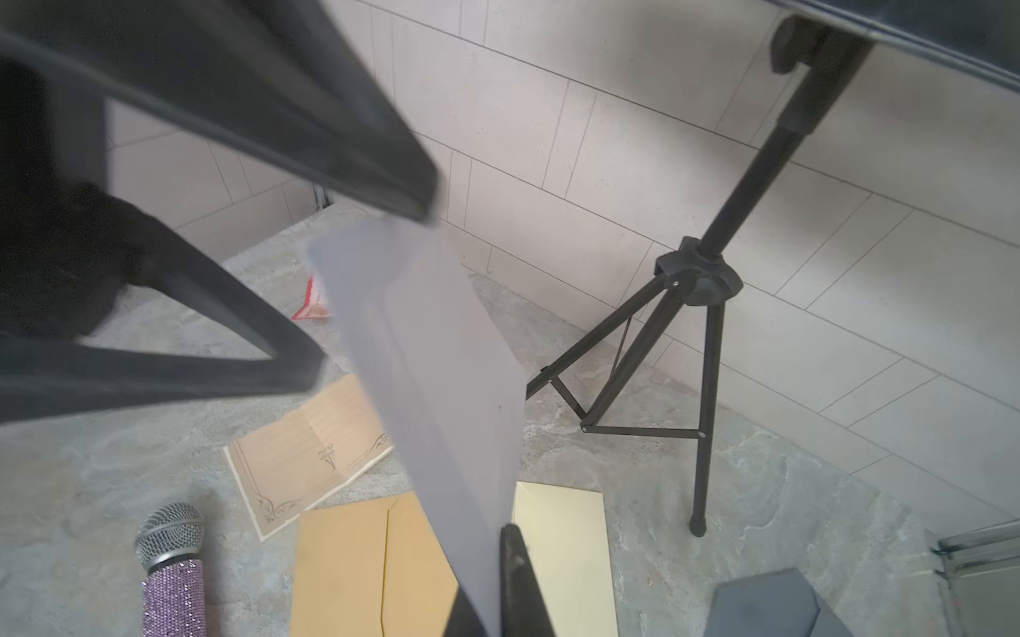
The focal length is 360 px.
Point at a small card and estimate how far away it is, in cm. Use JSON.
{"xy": [295, 461], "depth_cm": 43.0}
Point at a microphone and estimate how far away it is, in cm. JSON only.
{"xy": [168, 542], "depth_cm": 32.7}
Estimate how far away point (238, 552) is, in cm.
36.6
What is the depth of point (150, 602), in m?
0.30
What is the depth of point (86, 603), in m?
0.32
